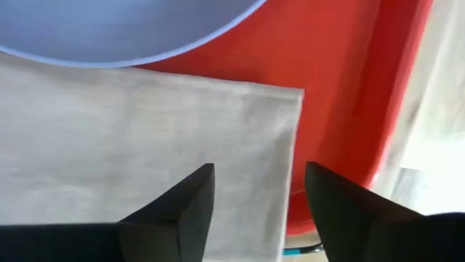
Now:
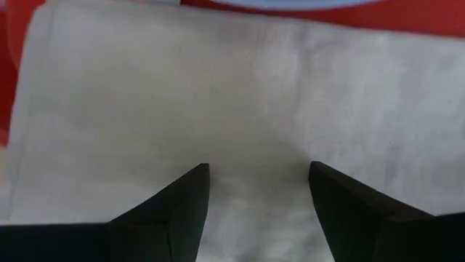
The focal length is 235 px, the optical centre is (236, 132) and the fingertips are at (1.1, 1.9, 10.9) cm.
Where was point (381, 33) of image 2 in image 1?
[178, 76]
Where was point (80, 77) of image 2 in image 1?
out of view
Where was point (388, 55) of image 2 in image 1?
[185, 90]
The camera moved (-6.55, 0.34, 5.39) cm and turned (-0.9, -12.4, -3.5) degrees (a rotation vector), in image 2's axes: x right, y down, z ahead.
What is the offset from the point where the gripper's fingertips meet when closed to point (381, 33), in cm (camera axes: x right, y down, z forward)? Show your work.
Match in image 1: (178, 76)
Lens distortion: small
Corrected for the turn = (178, 76) rotated by (0.9, 12.4, 3.5) degrees = (233, 72)
Shift in x = 233 - 381 = -148 px
Pixels from centre = 233 - 236 = -3 px
Depth = (focal length * move right - pixels from centre * move ahead) / shift = (235 * (-6.55) - (-3) * 5.39) / (-148) = (-1539.25 - (-16.17)) / (-148) = -1523.08 / (-148) = 10.3 cm
Right of the camera = (x - centre x) * depth / focal length = (381 - 236) * 10.3 / 235 = 6.4 cm
Down from the camera = (y - centre y) * depth / focal length = (33 - 132) * 10.3 / 235 = -4.3 cm
Offset = (right, down, depth) - fingertips = (6.4, -4.3, 10.3) - (1.1, 1.9, 10.9) = (5.3, -6.2, -0.6) cm
Would the fingertips close on that exact spot? no
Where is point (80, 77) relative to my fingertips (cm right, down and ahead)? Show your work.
Match in image 1: out of view, so can't triangulate
Depth ≈ 11.1 cm
Right of the camera = (x - centre x) * depth / focal length = (80 - 236) * 11.1 / 235 = -7.4 cm
Down from the camera = (y - centre y) * depth / focal length = (77 - 132) * 11.1 / 235 = -2.6 cm
Offset = (right, down, depth) - fingertips = (-7.4, -2.6, 11.1) - (1.1, 1.9, 10.9) = (-8.5, -4.5, 0.2) cm
Would the fingertips close on that exact spot? no
